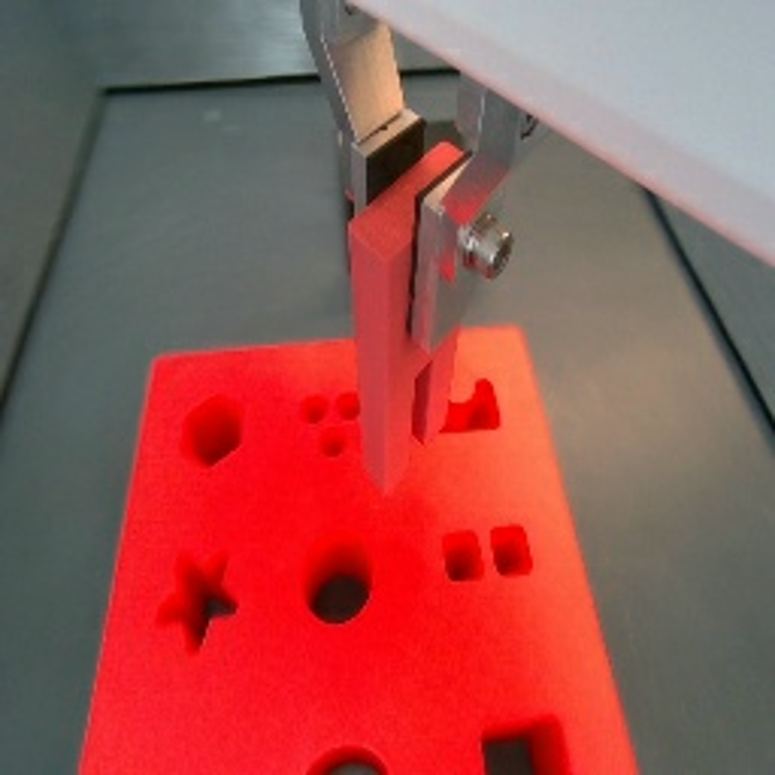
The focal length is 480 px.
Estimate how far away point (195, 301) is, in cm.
37.5
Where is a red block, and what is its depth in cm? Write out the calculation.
Location: (467, 640)
Opposite edges: (122, 552), (576, 552)
Size in the image = 576 - 122 = 454 px
Physical size ≈ 22.5 cm
Depth = focal length * physical size / size in the image = 480 * 22.5 / 454 = 23.8 cm
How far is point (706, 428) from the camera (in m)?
0.330
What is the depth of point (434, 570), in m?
0.231
